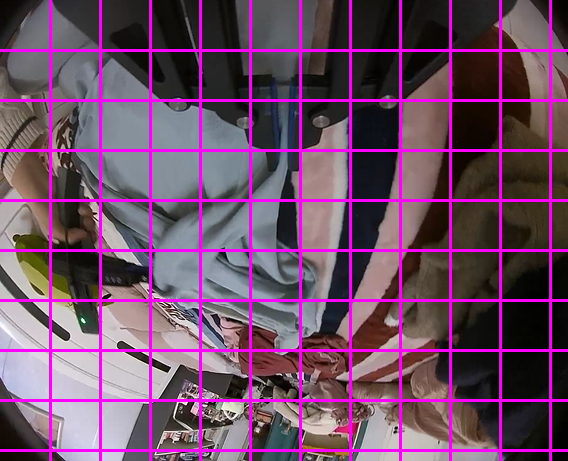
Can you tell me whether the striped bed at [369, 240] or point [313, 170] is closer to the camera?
Point [313, 170]
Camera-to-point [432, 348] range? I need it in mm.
Approx. 316 mm
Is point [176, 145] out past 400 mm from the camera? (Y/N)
N
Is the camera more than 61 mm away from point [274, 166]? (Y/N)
Y
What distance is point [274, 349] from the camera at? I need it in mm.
Approx. 378 mm
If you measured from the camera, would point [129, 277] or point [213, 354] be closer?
Point [129, 277]
